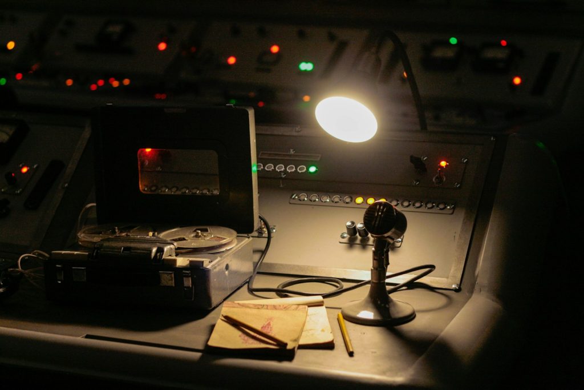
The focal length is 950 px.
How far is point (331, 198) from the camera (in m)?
2.10
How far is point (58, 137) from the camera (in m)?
2.32
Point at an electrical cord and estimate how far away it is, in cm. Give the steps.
Location: (323, 280)
Edge pixels: (251, 276), (432, 271)
Apparent size = sqrt((432 - 251)^2 + (276 - 271)^2) = 181 px
True size: about 35.2 cm
Distance = focal length * true size / apparent size = 950 * 35.2 / 181 = 184.8 cm
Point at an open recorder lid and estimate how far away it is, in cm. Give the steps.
Location: (176, 166)
Edge pixels: (94, 156), (256, 175)
Apparent size = sqrt((256 - 94)^2 + (175 - 156)^2) = 163 px
True size: about 33.7 cm
Distance = focal length * true size / apparent size = 950 * 33.7 / 163 = 196.4 cm
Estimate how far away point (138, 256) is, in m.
1.71
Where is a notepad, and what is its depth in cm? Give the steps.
Location: (262, 320)
Edge pixels: (211, 334), (305, 322)
Apparent size = sqrt((305 - 211)^2 + (334 - 322)^2) = 95 px
True size: about 15.8 cm
Distance = focal length * true size / apparent size = 950 * 15.8 / 95 = 158.0 cm
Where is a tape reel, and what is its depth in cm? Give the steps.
Location: (201, 238)
Edge pixels: (158, 236), (236, 240)
Apparent size = sqrt((236 - 158)^2 + (240 - 236)^2) = 78 px
True size: about 15.1 cm
Distance = focal length * true size / apparent size = 950 * 15.1 / 78 = 183.9 cm
